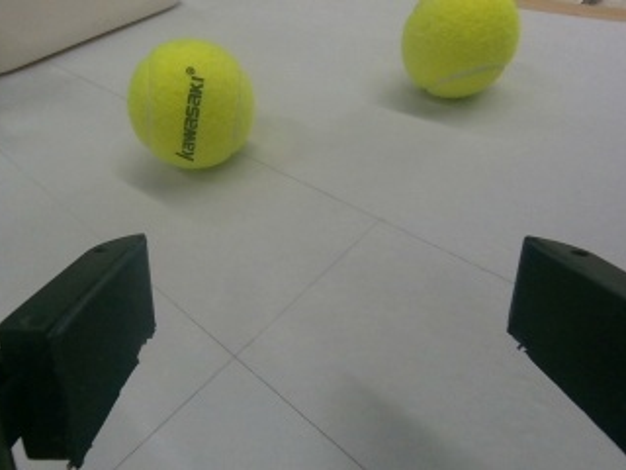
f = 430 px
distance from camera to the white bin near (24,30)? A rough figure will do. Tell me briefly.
The depth at the white bin near (24,30) is 34 centimeters.
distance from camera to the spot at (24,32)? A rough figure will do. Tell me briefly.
The depth at the spot at (24,32) is 34 centimeters.
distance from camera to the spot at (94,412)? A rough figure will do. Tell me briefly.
The depth at the spot at (94,412) is 7 centimeters.
